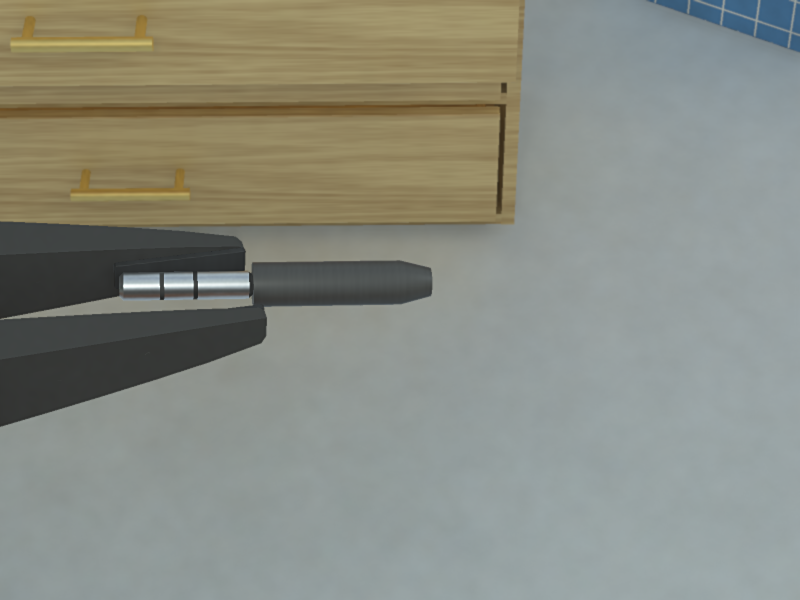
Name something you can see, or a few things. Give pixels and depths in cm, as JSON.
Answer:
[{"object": "plug", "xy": [289, 284], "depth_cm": 49.0}]

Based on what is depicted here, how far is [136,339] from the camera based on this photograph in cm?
46.8

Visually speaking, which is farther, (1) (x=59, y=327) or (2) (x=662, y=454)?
(2) (x=662, y=454)

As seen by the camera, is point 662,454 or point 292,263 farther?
point 662,454

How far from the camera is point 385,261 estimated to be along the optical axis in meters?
0.496

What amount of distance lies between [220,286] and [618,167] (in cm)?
154.1

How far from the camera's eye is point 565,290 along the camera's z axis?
6.187ft

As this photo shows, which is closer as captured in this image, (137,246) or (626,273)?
(137,246)

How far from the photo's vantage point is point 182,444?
69.03 inches

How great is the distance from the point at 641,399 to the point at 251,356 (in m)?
0.327

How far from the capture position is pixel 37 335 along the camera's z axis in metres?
0.463

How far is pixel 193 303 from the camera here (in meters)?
1.874

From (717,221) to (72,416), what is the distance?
602 mm

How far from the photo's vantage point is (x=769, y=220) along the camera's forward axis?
195.3 centimetres

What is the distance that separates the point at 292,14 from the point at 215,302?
0.364 metres

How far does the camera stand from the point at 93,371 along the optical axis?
469 millimetres

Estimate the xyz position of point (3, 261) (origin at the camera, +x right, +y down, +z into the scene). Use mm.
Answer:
(-88, -9, 482)

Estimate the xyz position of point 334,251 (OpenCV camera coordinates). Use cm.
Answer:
(-5.8, -4.3, 192.2)
